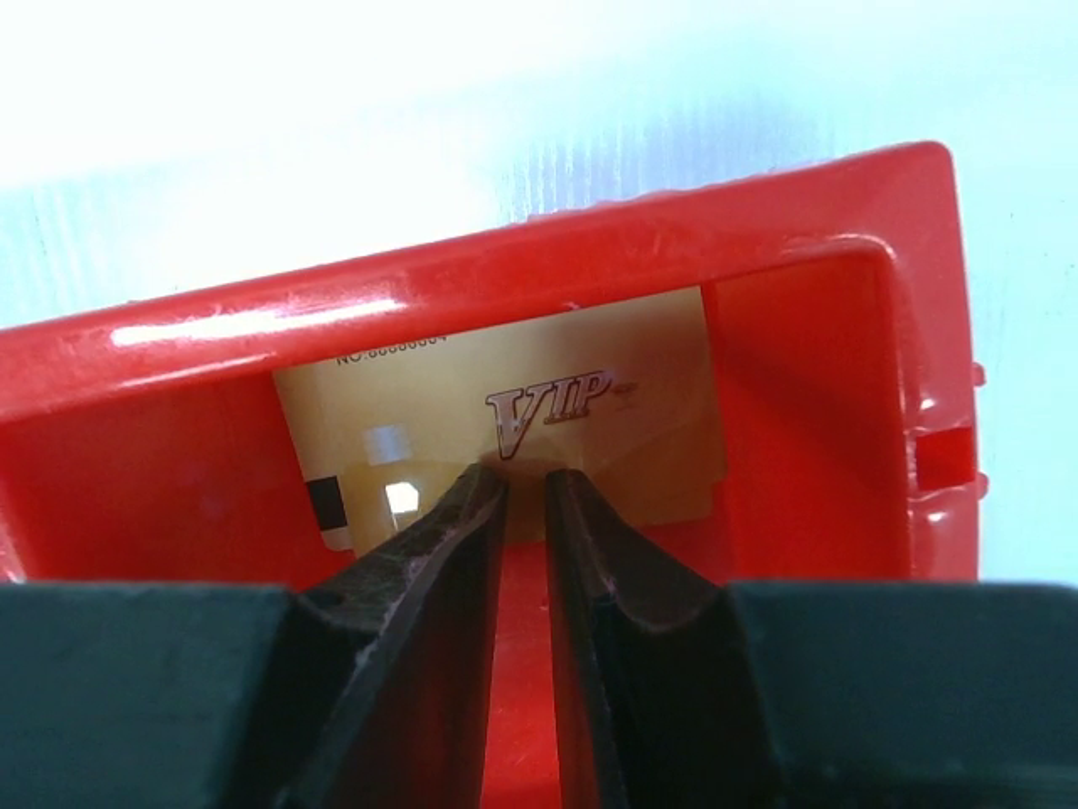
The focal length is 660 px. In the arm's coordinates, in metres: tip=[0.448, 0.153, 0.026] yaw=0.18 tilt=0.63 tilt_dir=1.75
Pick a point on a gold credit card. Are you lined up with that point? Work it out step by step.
Gold credit card: at (600, 391)
Going straight down, the gripper lands at: (523, 480)
Error right in the image ≈ 0.017 m
Error up in the image ≈ 0.020 m
Image right, in the arm's axes = (cos(yaw), sin(yaw)) = (cos(0.18), sin(0.18)) = (0.984, 0.179)
Image up, in the arm's axes = (-sin(yaw), cos(yaw)) = (-0.179, 0.984)
Move = error right × image right + error up × image up = 0.017 × (0.984, 0.179) + 0.020 × (-0.179, 0.984) = (0.013, 0.023) m
New position = tip + move = (0.448, 0.153) + (0.013, 0.023) = (0.461, 0.176) m
Distance to move = √(0.013² + 0.023²) = 0.026 m
Lined up (within 0.02 m)? 0.026 ≥ 0.02, so no
